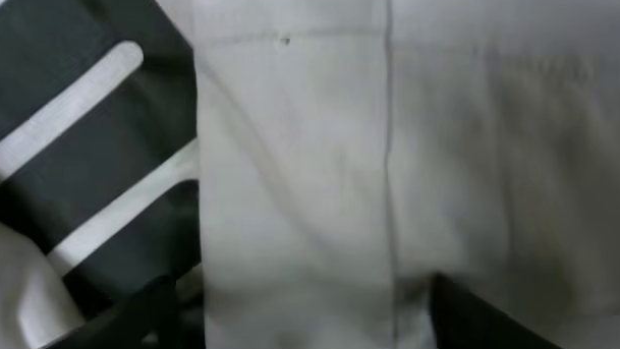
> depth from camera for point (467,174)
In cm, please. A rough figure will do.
9 cm
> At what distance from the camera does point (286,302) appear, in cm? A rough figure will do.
9 cm
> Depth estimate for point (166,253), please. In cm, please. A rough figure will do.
9 cm
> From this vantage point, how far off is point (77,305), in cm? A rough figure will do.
9 cm
